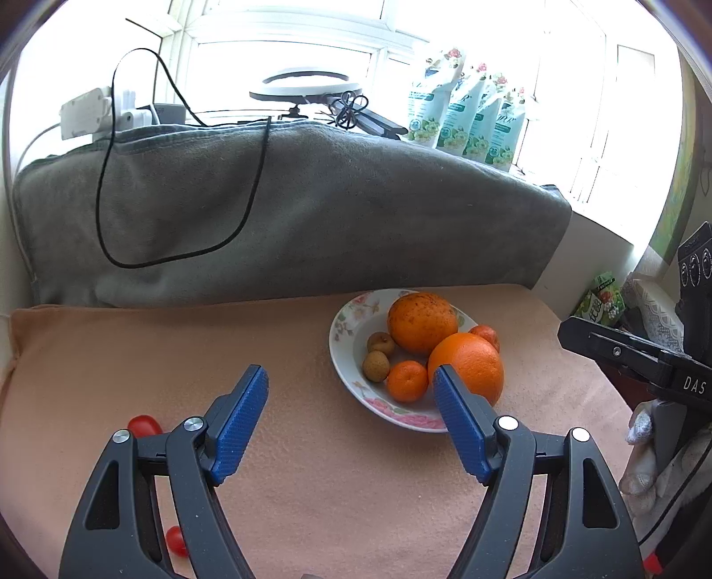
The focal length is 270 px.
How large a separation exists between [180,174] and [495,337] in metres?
0.329

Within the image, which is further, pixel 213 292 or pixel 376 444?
pixel 213 292

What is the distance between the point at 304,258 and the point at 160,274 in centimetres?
15.3

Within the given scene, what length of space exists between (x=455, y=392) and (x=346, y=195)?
19.5cm

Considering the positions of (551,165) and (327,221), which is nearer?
(327,221)

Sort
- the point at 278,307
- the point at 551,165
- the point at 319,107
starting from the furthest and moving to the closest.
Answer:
1. the point at 551,165
2. the point at 319,107
3. the point at 278,307

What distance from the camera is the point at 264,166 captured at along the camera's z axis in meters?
0.210

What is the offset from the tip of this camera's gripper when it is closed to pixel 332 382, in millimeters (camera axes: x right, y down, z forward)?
(-16, 44, 109)

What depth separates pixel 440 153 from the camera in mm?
260

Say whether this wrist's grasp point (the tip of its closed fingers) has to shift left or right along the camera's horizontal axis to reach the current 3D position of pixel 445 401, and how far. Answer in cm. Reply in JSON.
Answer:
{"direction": "right", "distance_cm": 3.8}

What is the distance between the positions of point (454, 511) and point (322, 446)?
12.0 cm

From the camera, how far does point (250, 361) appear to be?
240mm

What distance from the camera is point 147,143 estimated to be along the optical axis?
0.151m

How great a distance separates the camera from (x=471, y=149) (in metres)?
0.445

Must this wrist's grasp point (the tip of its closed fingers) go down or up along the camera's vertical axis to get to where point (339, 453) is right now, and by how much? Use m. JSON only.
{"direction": "down", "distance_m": 0.088}

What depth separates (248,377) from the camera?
10.1cm

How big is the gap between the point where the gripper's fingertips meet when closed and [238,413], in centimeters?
6.3

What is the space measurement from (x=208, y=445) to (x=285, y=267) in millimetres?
203

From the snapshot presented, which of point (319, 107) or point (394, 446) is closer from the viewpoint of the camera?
point (394, 446)

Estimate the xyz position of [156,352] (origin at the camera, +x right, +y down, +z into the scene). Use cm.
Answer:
(-19.4, 5.7, 21.8)

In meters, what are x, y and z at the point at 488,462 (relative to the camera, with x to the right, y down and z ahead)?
(0.040, 0.048, 0.061)

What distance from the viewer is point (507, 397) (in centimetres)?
24.7

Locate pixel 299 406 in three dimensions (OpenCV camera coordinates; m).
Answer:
(-0.043, 0.093, 0.216)

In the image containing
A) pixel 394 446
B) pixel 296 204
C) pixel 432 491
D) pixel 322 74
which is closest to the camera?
pixel 432 491

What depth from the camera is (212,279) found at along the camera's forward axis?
241 millimetres

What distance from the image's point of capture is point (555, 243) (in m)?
0.383

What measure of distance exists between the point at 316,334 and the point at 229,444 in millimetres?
211
